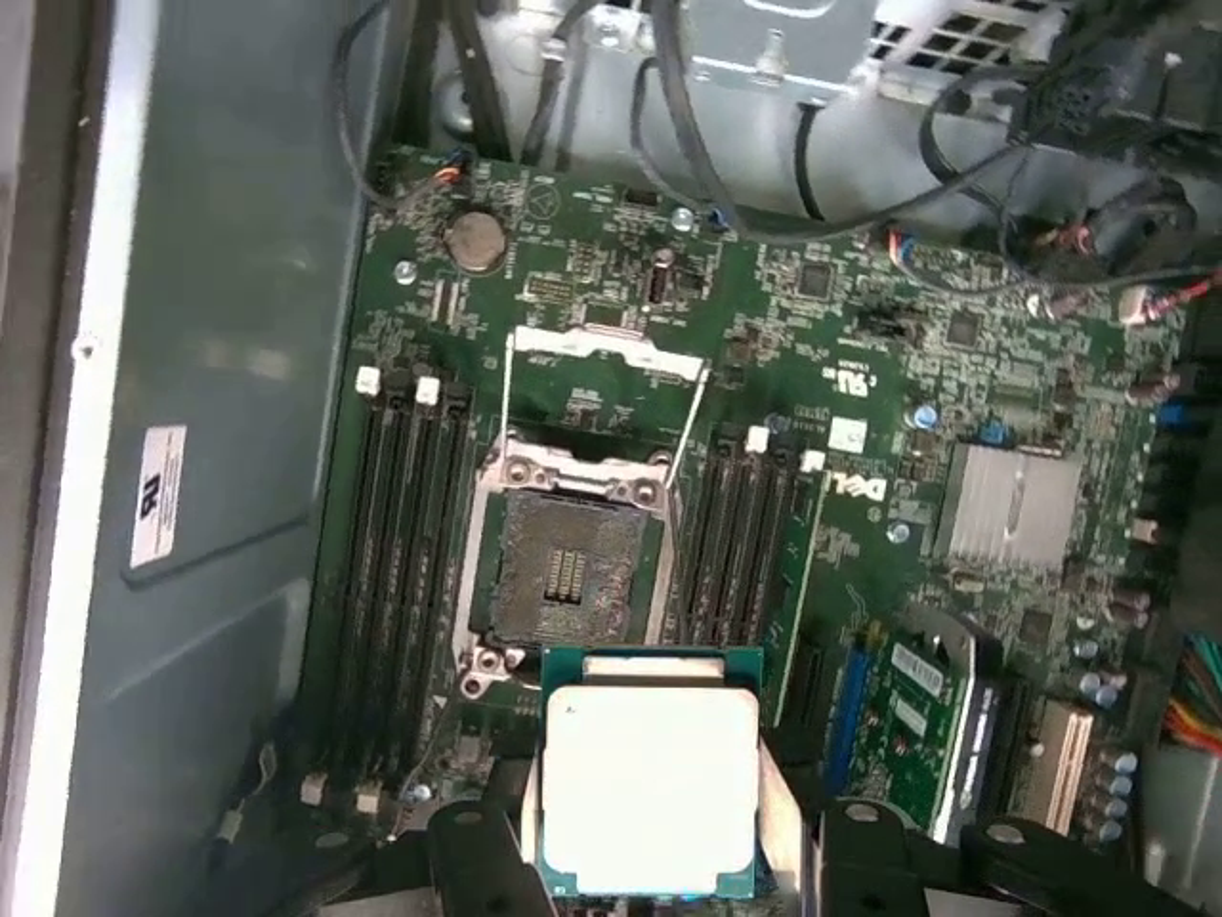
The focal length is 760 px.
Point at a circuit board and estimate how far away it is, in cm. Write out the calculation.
Pixel: (863, 390)
Opposite edges: (334, 457), (1114, 583)
Span in the image = sqrt((1114 - 334)**2 + (583 - 457)**2) = 790 px
Actual span ~ 30.2 cm
Depth = focal length * actual span / span in the image = 760 * 30.2 / 790 = 29.1 cm
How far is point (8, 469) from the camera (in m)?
0.125
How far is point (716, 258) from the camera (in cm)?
27.7
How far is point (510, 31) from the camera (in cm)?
28.2
